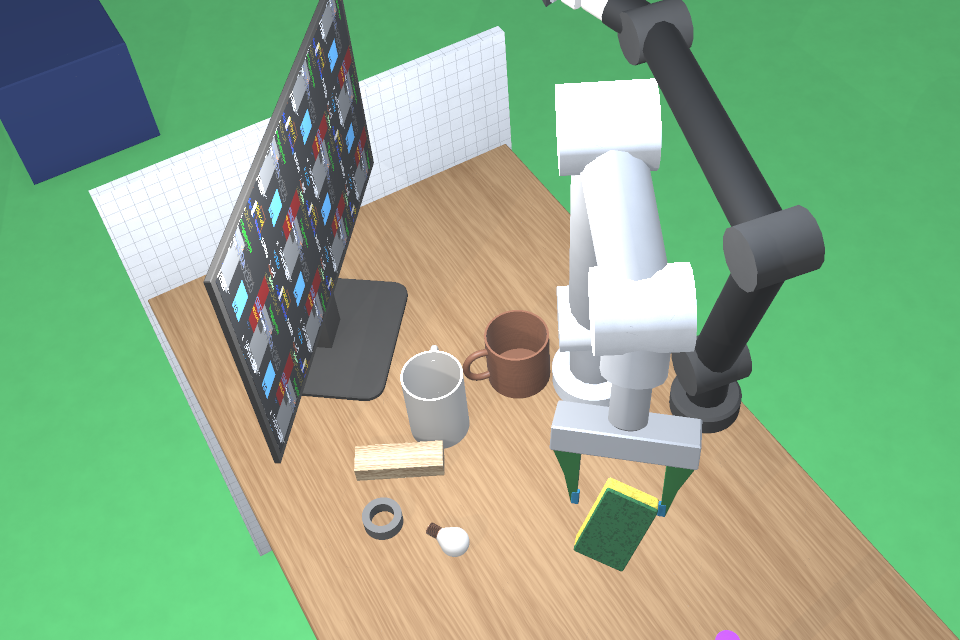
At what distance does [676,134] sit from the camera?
122.23 inches

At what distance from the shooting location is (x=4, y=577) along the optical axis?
7.729 feet

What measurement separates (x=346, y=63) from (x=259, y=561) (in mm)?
1213

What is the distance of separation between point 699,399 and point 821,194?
5.381 ft

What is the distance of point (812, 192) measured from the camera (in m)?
2.92

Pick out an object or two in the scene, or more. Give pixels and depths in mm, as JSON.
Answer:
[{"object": "block", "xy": [399, 460], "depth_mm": 1461}]

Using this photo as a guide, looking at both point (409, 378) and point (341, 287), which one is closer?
point (409, 378)

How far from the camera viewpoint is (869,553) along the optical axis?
1357 mm

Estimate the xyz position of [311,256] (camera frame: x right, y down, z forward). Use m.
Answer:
(-0.221, -0.083, 1.448)

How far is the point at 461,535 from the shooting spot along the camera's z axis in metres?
1.37

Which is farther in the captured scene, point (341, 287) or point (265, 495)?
point (341, 287)

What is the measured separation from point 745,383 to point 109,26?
1966 millimetres

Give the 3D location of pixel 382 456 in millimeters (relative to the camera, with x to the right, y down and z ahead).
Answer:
(-130, 182, 1466)

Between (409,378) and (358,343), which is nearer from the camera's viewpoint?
(409,378)

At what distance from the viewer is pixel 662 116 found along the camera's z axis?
10.359 feet

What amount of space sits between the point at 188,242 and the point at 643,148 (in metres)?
0.88

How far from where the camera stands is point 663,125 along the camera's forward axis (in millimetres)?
3132

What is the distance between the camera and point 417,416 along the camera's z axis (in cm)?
144.8
